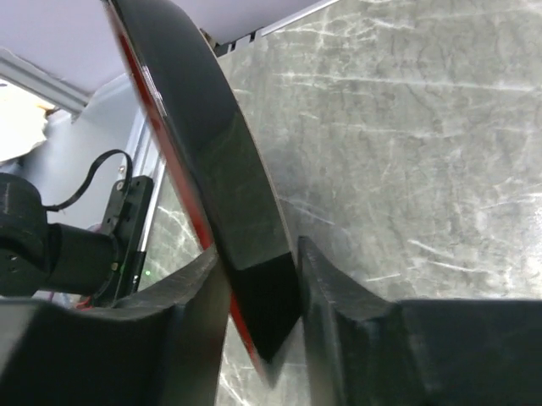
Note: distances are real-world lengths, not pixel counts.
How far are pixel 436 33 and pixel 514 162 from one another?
0.351 ft

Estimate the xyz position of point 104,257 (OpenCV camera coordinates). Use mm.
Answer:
(-166, 54, 317)

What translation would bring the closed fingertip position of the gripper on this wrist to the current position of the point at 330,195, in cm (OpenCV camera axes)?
(4.1, -2.2, 7.8)

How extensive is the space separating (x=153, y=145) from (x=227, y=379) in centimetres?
27.2

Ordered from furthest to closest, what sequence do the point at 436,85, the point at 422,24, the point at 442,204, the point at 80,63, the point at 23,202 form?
the point at 80,63 → the point at 23,202 → the point at 422,24 → the point at 436,85 → the point at 442,204

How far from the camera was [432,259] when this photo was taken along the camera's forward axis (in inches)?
6.95

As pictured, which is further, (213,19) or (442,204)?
(213,19)

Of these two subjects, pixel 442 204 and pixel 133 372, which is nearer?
pixel 133 372

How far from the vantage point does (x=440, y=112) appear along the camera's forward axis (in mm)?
201

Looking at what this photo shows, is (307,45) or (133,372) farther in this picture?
(307,45)

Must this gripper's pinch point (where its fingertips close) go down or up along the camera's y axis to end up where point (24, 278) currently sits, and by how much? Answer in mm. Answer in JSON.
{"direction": "down", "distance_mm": 42}

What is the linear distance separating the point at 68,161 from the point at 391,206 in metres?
0.525

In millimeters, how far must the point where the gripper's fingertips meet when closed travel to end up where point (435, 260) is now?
94

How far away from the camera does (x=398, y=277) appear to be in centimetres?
18.4

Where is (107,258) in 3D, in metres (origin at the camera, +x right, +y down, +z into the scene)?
(-0.163, 0.055, 0.319)

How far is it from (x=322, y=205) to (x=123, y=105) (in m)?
0.377

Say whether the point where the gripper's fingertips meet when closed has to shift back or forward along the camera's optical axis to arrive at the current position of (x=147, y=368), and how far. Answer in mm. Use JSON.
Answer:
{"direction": "back", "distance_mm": 92}

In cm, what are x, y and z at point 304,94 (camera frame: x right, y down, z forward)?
(2.2, -8.8, 27.4)

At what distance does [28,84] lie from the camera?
51.3 cm

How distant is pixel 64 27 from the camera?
1.433 feet

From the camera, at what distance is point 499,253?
0.525 feet

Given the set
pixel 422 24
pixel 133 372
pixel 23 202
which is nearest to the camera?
pixel 133 372

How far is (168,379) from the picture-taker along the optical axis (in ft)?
0.212

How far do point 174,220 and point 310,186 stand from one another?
0.151 meters

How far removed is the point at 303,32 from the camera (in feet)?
0.985

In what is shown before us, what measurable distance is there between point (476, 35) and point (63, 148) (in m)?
0.607

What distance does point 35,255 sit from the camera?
259 millimetres
